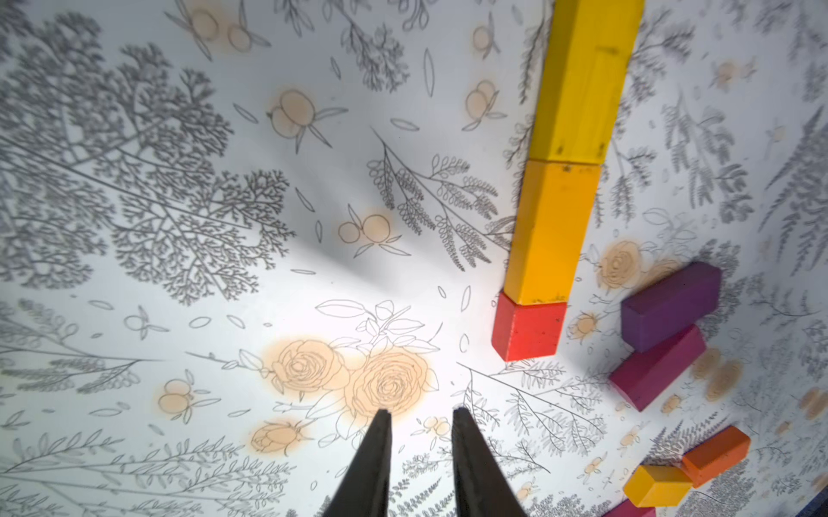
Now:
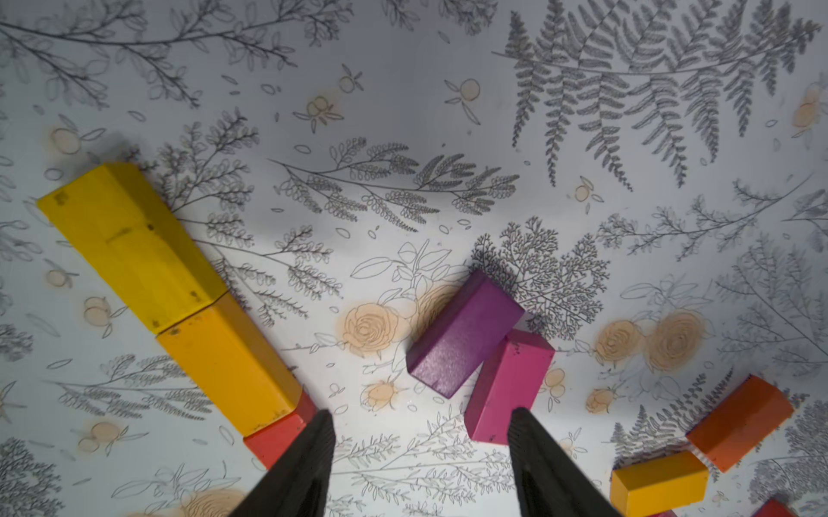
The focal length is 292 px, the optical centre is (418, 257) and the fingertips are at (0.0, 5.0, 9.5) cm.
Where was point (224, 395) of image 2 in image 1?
[543, 254]
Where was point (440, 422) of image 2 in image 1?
[594, 373]
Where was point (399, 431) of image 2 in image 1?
[569, 366]
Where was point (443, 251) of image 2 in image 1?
[692, 234]
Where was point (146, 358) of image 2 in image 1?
[474, 177]
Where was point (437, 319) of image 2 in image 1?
[654, 285]
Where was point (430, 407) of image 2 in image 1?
[598, 356]
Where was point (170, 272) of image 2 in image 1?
[606, 112]
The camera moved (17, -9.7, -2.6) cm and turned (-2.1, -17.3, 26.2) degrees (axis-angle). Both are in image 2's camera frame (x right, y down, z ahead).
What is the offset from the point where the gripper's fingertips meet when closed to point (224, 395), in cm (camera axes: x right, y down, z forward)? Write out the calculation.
Match in image 1: (543, 254)
Lens distortion: small
Without the rotation = (543, 254) rotated by (2.1, 17.3, -26.2) degrees = (643, 153)
Shift in x = 643 − 224 = 419 px
Pixels from centre = 643 − 418 = 225 px
Depth = (focal length × move right − pixels from centre × move ahead) ÷ shift = (292 × 17 − 225 × (-2.6)) ÷ 419 = (4964 − (-585)) ÷ 419 = 5549 ÷ 419 = 13.2 cm
Right of the camera ≈ -8.8 cm
Down from the camera ≈ 5.9 cm
Offset = (right, down, depth) − fingertips = (-8.8, 5.9, 13.2) − (0.0, 5.0, 9.5) = (-8.8, 0.9, 3.7) cm
Would closing now pinch that exact spot? no
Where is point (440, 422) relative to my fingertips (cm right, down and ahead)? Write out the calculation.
Match in image 1: (594, 373)
Lens distortion: small
Without the rotation = (594, 373) rotated by (2.1, 17.3, -26.2) degrees = (788, 255)
Shift in x = 788 − 440 = 348 px
Pixels from centre = 788 − 418 = 370 px
Depth = (focal length × move right − pixels from centre × move ahead) ÷ shift = (292 × 17 − 370 × (-2.6)) ÷ 348 = (4964 − (-962)) ÷ 348 = 5926 ÷ 348 = 17.0 cm
Right of the camera ≈ 1.3 cm
Down from the camera ≈ 9.0 cm
Offset = (right, down, depth) − fingertips = (1.3, 9.0, 17.0) − (0.0, 5.0, 9.5) = (1.3, 4.0, 7.5) cm
Would closing now pinch that exact spot? no
